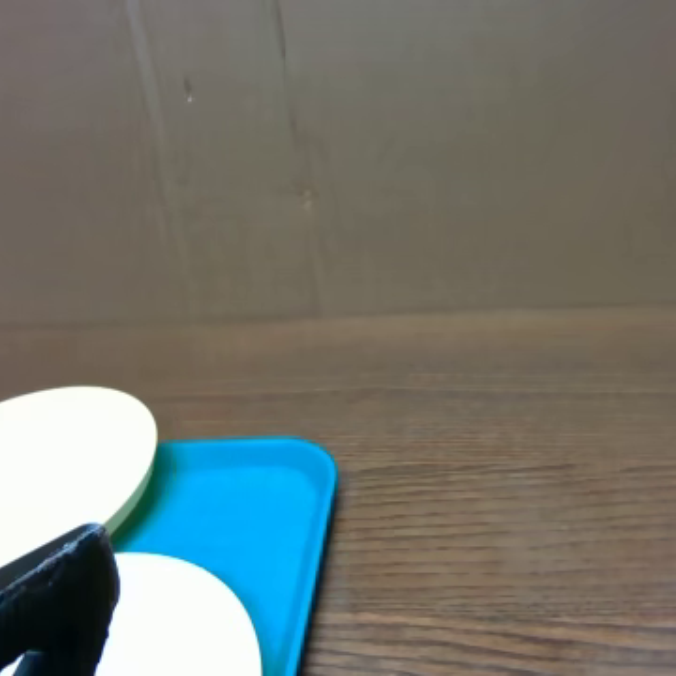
### Along the gripper's forward direction, how far do the fingertips have left to the tray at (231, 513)?
A. 0.223 metres
B. 0.481 metres
A

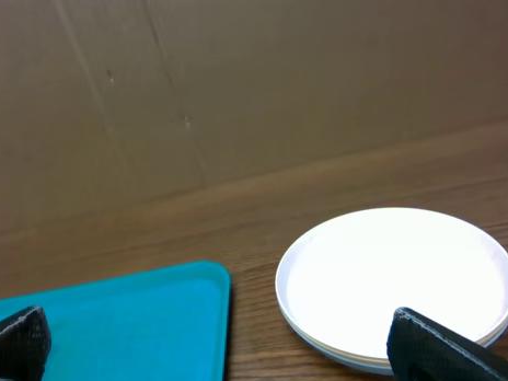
### Along the gripper's forward direction, how far do the fingertips have left to the tray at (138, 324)?
A. 0.459 metres
B. 0.214 metres
B

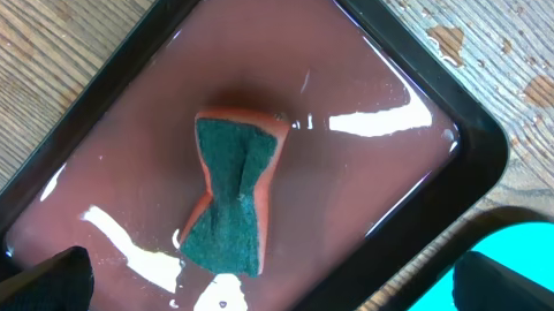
### Along the gripper's forward direction, how far do the fingertips have left to the sponge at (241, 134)?
A. 0.107 metres
B. 0.220 metres
A

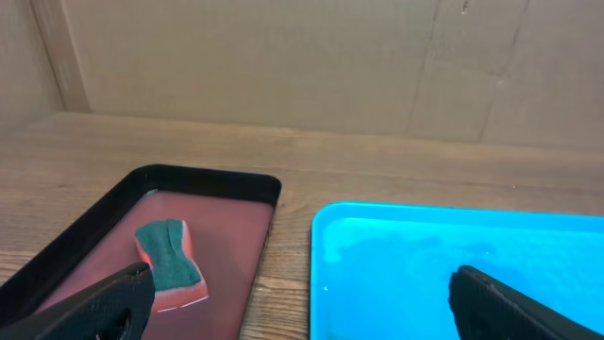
### Along the gripper's forward direction, how far do the fingertips have left to the sponge?
A. 0.109 metres
B. 0.076 metres
C. 0.156 metres
C

